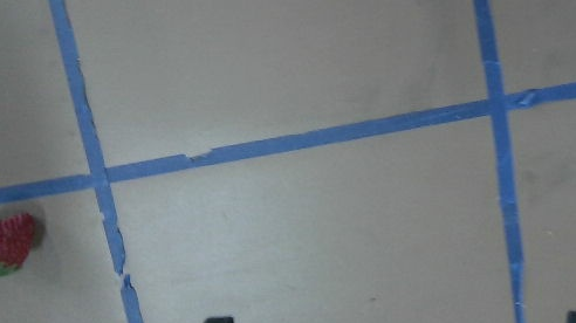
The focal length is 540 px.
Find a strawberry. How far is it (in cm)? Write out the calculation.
Pixel: (7, 236)
Edges: (7, 219), (7, 274)
Size in the image = 274 - 219 = 55 px
Actual size ~ 3.2 cm
Distance = focal length * actual size / size in the image = 540 * 3.2 / 55 = 31.4 cm
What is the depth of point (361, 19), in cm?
31.8
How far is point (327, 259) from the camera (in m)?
0.339
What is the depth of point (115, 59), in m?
0.320
